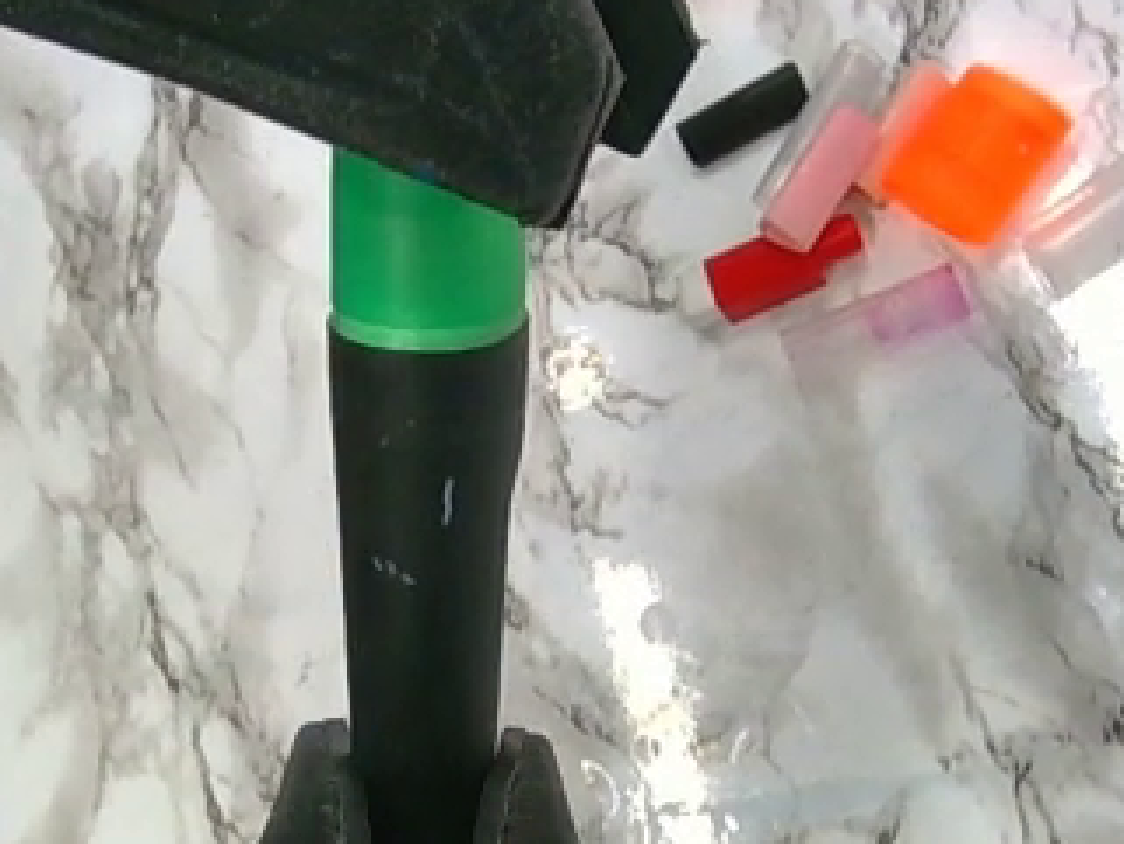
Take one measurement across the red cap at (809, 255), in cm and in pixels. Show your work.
Physical size ≈ 3.4 cm
Edge pixels: (715, 293), (862, 234)
Size in pixels = sqrt((862 - 715)^2 + (293 - 234)^2) = 158 px
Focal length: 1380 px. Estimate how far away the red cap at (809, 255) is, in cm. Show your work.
Distance from the camera = focal length * physical size / size in pixels = 1380 * 3.4 / 158 = 29.7 cm
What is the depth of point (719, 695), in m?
0.300
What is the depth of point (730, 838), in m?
0.293
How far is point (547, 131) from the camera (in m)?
0.094
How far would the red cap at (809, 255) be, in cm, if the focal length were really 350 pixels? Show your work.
Distance from the camera = focal length * physical size / size in pixels = 350 * 3.4 / 158 = 7.5 cm
